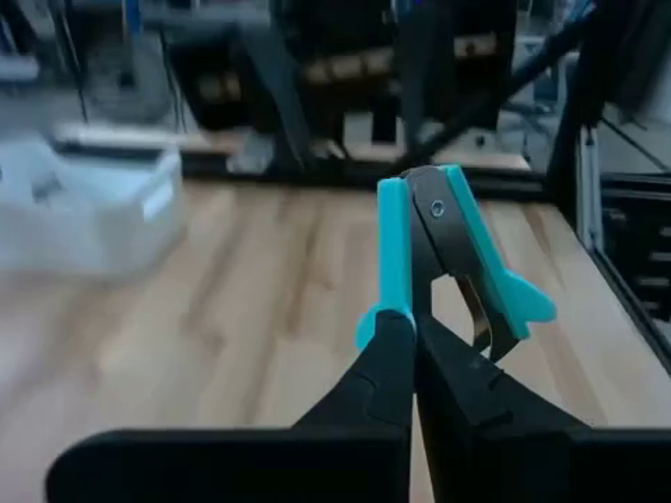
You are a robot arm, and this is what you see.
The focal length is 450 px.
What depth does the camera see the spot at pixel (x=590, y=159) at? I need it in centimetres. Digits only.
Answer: 53.3
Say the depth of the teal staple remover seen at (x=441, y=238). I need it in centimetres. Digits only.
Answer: 12.1
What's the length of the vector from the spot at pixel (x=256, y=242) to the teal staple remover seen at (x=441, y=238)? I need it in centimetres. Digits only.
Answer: 40.0
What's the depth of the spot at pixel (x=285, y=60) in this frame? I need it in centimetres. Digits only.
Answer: 23.3
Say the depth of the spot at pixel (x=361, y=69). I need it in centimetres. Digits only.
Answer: 25.7
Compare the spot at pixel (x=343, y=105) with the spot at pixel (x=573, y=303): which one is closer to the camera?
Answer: spot at pixel (x=343, y=105)
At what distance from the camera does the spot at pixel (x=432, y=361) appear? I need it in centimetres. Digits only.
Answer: 8.1
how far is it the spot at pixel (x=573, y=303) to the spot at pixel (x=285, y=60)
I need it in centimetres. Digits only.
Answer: 35.2
